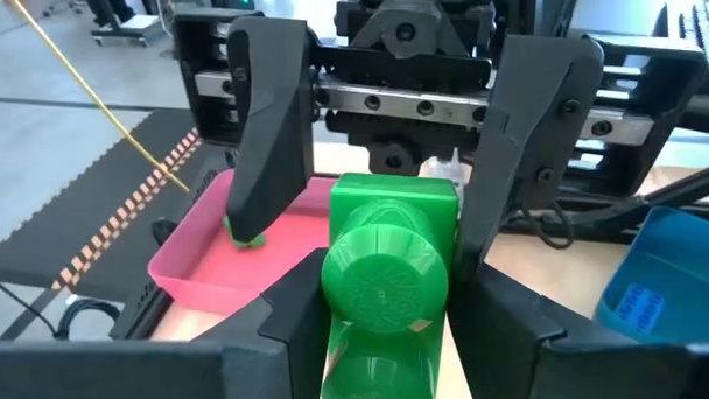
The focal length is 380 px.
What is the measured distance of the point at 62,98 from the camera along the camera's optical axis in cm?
290.7

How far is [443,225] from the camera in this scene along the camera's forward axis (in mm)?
93

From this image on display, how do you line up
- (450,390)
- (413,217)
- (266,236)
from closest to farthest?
(413,217)
(450,390)
(266,236)

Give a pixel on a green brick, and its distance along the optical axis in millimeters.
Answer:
(386, 266), 75 millimeters

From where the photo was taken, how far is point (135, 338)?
0.384 meters

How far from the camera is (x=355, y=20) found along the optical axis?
146mm

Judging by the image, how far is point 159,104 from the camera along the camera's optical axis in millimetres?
2749

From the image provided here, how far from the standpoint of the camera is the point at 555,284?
42.2 centimetres

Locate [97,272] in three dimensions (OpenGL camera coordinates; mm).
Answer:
(-1078, -306, -1556)

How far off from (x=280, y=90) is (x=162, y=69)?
146.16 inches

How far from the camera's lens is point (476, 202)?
8.7 centimetres

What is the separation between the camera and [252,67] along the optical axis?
12.2cm

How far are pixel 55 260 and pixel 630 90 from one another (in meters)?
2.070

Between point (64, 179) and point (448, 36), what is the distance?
2571 mm

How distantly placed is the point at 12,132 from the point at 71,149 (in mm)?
620

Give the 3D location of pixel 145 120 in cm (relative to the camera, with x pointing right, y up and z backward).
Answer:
(-143.5, 53.9, -256.9)

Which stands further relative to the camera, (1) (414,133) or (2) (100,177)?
(2) (100,177)
